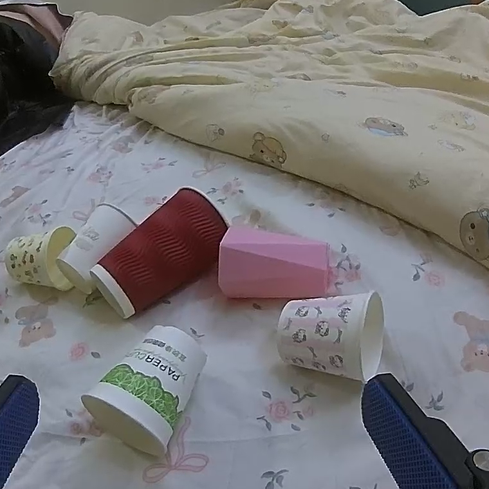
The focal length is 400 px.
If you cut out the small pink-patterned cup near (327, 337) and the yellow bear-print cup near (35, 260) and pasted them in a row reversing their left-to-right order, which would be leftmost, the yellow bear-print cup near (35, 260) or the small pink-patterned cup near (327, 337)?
the small pink-patterned cup
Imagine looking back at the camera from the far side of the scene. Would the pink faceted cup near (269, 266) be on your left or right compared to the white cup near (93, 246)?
left
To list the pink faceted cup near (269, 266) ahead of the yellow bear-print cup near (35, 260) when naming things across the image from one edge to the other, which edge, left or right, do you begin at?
right
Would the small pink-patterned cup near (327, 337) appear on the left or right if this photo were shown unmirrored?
right
